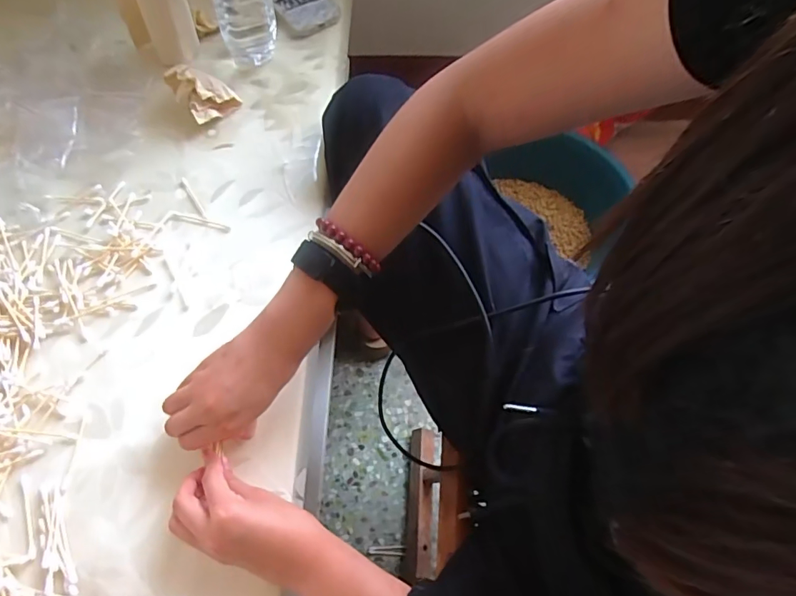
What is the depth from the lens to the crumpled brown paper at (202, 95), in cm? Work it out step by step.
Edges: (180, 64), (223, 117)
Actual size across the view ~ 7.9 cm
Size in the image = sqrt((223 - 180)**2 + (117 - 64)**2) = 68 px
Focal length ~ 480 px
Distance = focal length * actual size / size in the image = 480 * 7.9 / 68 = 55.8 cm
